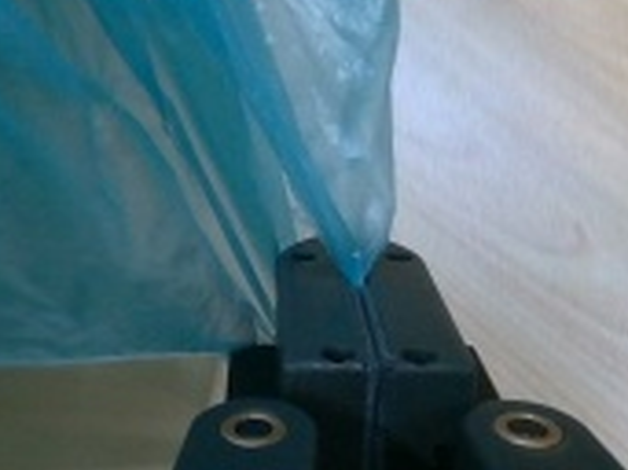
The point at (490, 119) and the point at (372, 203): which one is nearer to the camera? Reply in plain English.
Looks like the point at (372, 203).
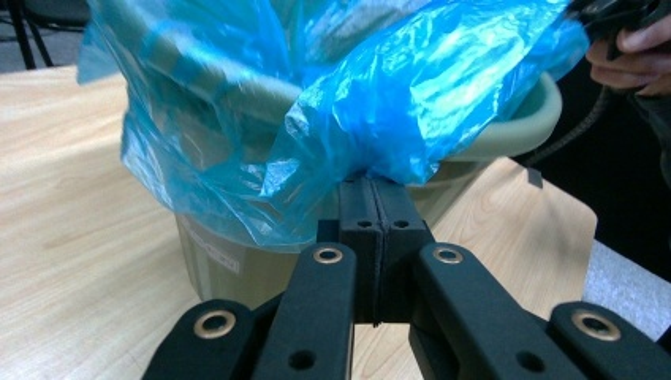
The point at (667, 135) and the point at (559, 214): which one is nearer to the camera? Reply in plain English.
Looks like the point at (667, 135).
